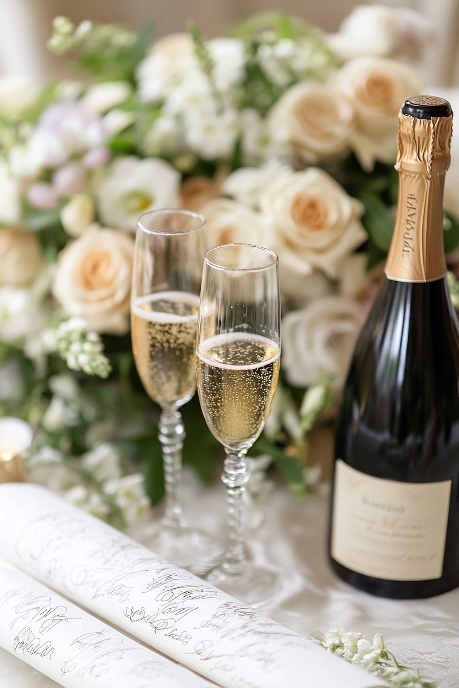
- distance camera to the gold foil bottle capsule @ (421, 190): 62 cm
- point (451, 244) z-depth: 79 cm
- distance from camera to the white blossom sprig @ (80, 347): 72 cm
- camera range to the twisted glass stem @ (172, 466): 73 cm
